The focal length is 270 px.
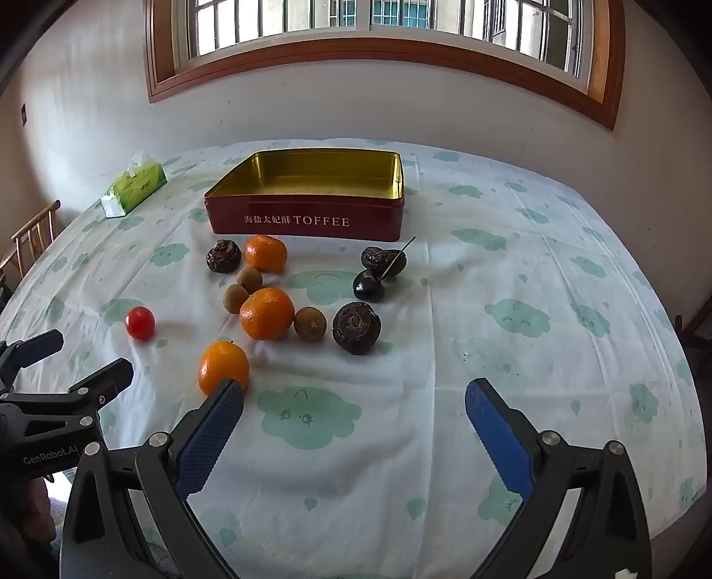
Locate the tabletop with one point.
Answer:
(534, 277)

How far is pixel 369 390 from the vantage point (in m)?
0.179

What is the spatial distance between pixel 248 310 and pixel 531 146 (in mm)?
817

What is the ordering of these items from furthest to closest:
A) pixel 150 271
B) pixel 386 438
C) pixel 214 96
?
pixel 214 96 > pixel 150 271 > pixel 386 438

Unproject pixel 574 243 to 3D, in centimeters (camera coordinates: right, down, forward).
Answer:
(34.3, -9.2, 32.2)

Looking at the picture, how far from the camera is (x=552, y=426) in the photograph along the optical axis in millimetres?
152

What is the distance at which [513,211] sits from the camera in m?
0.366

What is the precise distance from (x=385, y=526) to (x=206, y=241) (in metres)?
0.336

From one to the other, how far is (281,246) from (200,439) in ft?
0.646

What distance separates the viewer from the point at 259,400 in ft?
0.563

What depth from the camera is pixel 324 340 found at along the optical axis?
206mm

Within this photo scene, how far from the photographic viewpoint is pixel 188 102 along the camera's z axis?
608 mm

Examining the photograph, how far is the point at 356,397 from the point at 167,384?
147 millimetres

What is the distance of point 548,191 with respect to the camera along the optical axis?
0.460 meters

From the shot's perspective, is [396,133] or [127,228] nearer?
[127,228]

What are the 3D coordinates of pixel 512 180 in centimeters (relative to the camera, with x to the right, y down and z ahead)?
(33.3, -25.9, 46.9)

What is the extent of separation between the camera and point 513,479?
0.060 meters

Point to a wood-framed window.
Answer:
[382, 49]

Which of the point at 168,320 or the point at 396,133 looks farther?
the point at 396,133
